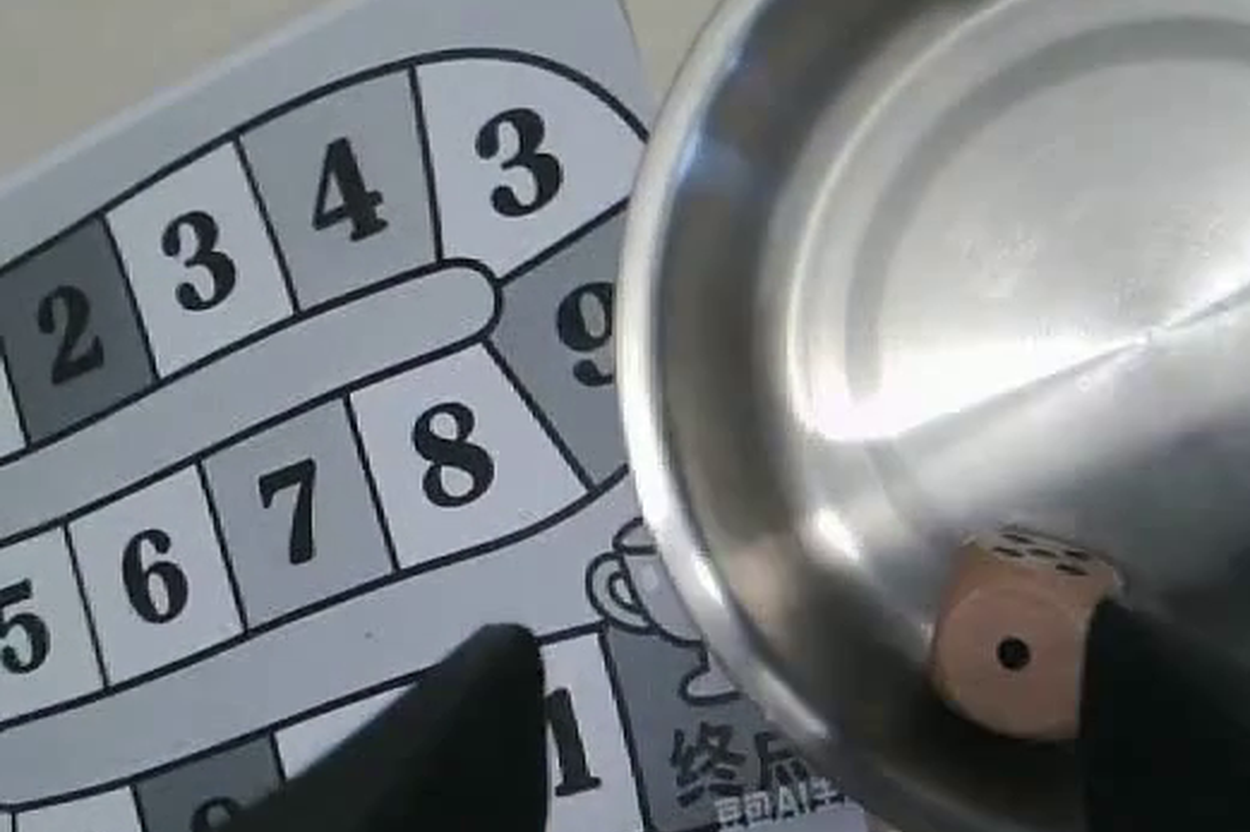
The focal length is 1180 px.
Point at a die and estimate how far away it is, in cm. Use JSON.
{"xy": [1025, 591], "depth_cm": 19.9}
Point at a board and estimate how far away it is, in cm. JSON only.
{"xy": [313, 439], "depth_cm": 28.2}
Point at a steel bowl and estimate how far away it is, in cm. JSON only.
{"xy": [1100, 219], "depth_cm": 22.4}
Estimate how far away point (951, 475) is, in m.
0.233
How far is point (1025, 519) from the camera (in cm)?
22.9
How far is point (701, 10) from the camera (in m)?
0.249
